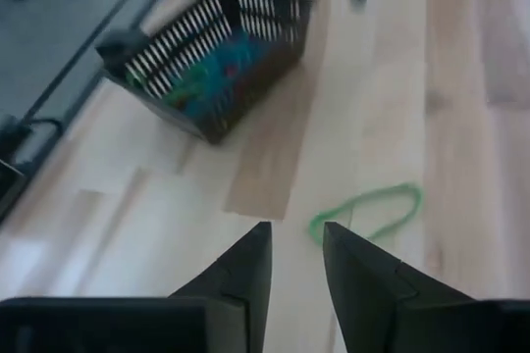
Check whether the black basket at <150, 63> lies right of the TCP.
No
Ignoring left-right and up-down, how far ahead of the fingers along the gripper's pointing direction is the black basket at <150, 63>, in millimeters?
200 millimeters
